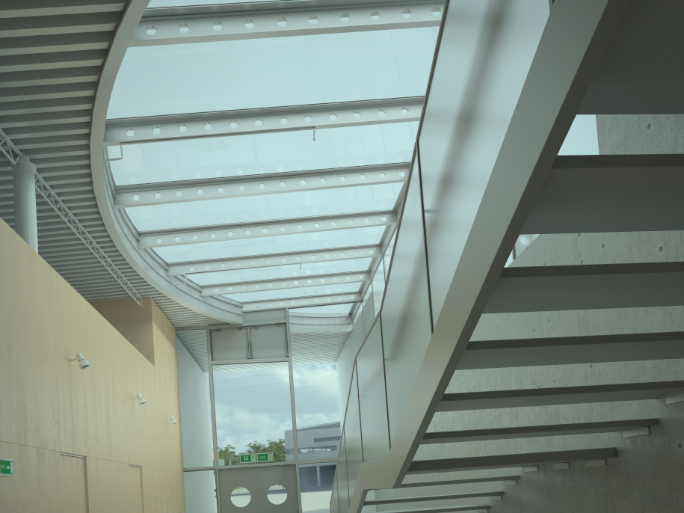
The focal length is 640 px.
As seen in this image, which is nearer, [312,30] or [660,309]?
[660,309]

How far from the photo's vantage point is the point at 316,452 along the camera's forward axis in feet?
50.2

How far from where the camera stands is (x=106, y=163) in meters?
8.87

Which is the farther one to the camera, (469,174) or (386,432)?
(386,432)

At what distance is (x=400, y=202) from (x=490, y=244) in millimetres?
9468

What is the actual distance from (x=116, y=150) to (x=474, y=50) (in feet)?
23.4

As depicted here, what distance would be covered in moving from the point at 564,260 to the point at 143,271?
27.1ft

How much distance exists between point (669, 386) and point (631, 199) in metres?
1.60

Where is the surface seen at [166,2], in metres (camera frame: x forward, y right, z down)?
(6.64, -1.56, -2.15)

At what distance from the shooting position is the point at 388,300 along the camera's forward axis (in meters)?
4.25

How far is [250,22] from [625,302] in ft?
17.2

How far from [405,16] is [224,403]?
10.7 m

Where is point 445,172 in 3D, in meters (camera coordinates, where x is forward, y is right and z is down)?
(2.89, 0.43, -0.33)

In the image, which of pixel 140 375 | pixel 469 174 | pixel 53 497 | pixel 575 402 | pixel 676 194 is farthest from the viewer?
pixel 140 375

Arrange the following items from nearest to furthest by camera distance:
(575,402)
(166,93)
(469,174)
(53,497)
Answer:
(469,174) → (575,402) → (53,497) → (166,93)

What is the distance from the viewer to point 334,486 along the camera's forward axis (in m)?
8.86

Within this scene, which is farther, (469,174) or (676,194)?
(469,174)

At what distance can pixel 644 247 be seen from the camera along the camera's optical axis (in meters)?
4.08

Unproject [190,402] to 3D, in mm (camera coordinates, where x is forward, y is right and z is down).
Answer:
(15465, -3767, 3500)

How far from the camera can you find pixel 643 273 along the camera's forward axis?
244cm

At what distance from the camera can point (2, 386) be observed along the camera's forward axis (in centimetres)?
557

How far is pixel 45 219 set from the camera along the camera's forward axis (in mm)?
9231

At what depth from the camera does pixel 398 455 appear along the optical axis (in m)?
3.86
